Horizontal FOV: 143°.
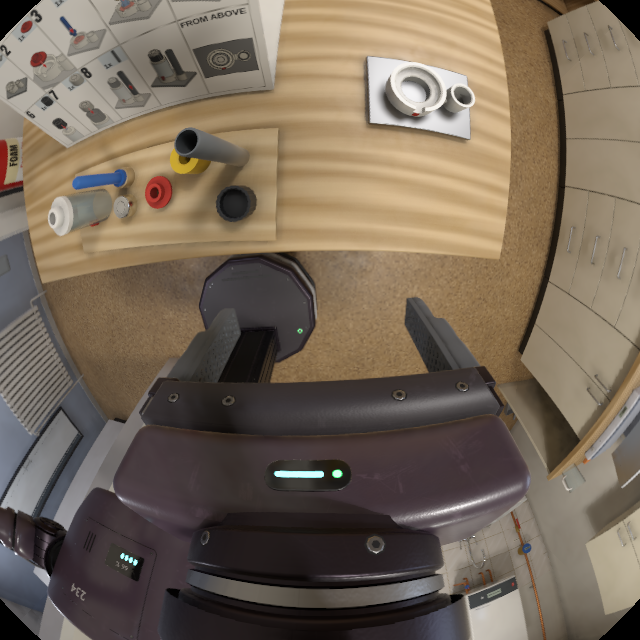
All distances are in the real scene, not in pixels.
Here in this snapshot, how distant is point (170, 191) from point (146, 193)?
0.05 m

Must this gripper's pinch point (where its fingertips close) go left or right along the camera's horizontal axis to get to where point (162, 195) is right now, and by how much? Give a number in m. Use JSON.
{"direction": "left", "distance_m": 0.226}

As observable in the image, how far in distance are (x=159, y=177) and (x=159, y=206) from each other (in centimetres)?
4.4

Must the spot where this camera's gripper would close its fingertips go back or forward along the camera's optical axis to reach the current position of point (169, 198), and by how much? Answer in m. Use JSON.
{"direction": "forward", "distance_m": 0.132}

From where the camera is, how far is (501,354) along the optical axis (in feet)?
4.80

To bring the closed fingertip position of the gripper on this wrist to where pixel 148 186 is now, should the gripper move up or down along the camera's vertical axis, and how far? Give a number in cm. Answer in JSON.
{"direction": "up", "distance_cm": 19.5}

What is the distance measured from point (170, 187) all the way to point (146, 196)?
4.7cm

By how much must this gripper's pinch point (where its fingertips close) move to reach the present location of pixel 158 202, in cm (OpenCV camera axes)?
(-23.8, -17.0, 13.3)

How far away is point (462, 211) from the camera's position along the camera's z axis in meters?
0.32

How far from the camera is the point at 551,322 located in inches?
42.13

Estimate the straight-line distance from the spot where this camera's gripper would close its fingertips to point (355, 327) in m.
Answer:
1.22

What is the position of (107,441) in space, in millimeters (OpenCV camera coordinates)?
(-2006, 1147, 1628)

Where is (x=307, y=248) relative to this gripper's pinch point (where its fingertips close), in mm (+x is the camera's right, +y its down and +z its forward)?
(-18, -99, 191)

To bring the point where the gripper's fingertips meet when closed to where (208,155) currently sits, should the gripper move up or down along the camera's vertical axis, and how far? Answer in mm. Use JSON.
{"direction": "up", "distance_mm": 145}

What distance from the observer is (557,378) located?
99.1 centimetres

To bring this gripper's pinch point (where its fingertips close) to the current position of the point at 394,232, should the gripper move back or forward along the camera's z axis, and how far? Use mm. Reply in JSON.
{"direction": "forward", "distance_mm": 176}

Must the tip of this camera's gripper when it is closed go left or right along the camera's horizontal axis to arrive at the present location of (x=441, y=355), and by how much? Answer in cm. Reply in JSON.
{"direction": "right", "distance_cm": 5.4}

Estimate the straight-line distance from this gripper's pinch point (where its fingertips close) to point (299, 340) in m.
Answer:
0.95

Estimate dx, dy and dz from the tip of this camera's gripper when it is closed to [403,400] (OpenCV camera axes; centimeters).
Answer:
(2.3, 2.5, -9.7)

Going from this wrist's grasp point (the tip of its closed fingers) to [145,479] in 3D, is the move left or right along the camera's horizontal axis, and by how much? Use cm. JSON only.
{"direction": "left", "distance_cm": 4.4}
